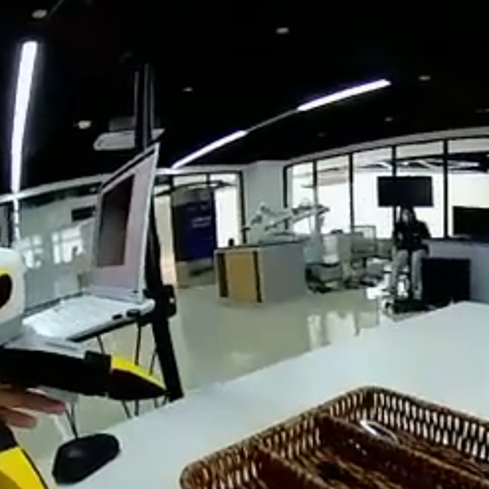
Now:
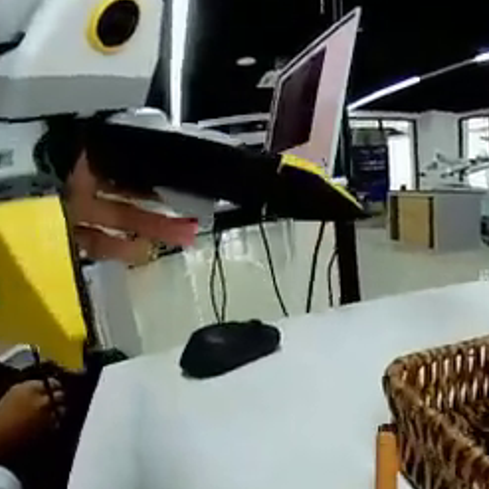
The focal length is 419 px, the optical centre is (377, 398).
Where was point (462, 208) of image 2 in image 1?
[285, 259]
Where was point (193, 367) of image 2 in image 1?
[62, 476]
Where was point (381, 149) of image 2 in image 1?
[208, 205]
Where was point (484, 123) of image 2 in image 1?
[307, 169]
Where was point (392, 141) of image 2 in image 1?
[220, 194]
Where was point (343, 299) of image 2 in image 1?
[168, 390]
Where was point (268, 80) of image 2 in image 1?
[101, 144]
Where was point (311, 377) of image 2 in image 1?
[144, 475]
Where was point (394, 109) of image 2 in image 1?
[222, 162]
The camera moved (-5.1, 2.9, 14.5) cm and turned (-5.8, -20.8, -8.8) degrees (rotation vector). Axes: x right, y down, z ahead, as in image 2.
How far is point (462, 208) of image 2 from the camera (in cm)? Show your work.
Match in image 1: (285, 259)
Lens distortion: too large to triangulate
Depth by eye: about 418.0 cm
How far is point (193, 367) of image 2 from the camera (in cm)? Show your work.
Match in image 1: (62, 476)
Lens distortion: too large to triangulate
Depth by eye: about 34.6 cm
